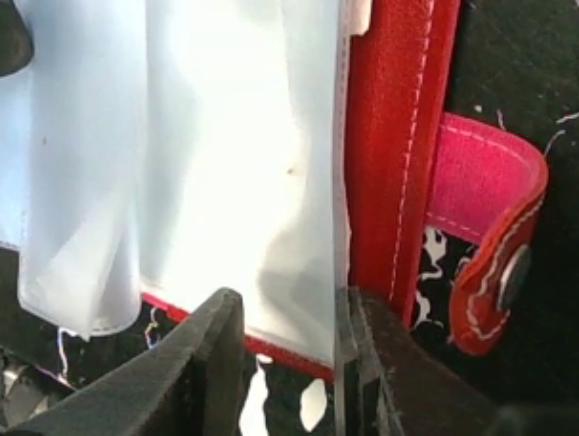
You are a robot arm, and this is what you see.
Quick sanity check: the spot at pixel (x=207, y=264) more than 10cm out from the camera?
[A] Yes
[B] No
[A] Yes
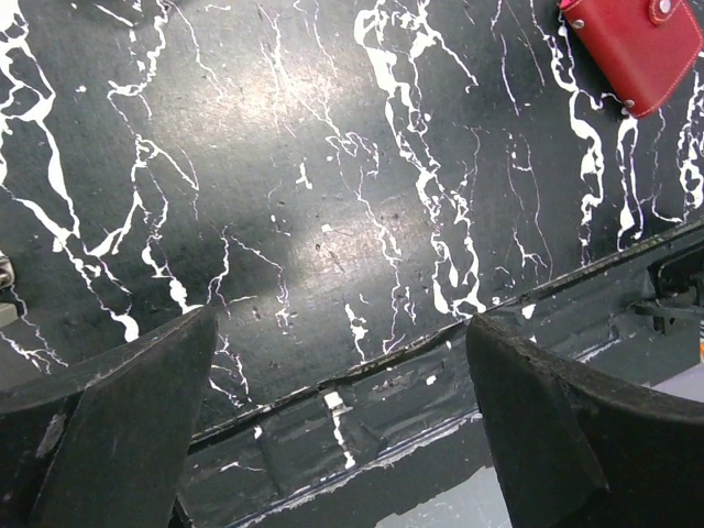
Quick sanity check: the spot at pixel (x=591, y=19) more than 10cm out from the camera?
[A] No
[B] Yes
[B] Yes
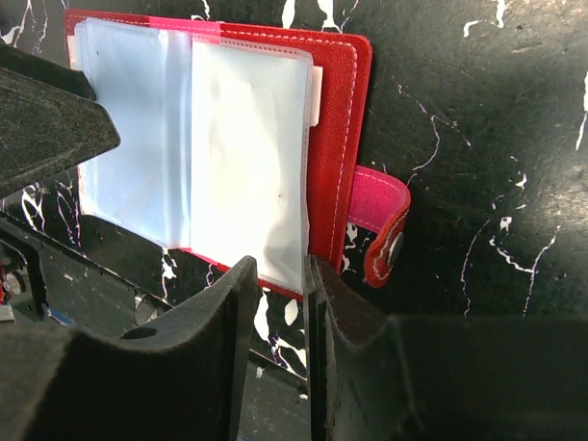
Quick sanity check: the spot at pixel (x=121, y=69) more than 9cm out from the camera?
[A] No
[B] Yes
[B] Yes
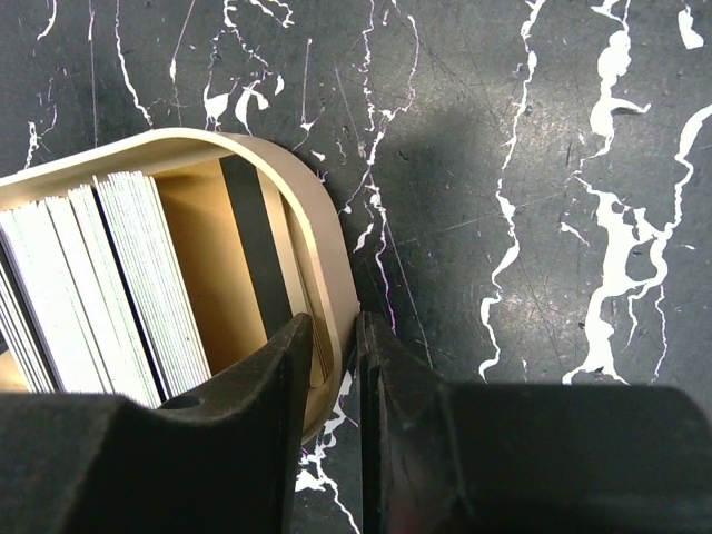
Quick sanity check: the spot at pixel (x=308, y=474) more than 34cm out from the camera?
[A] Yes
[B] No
[B] No
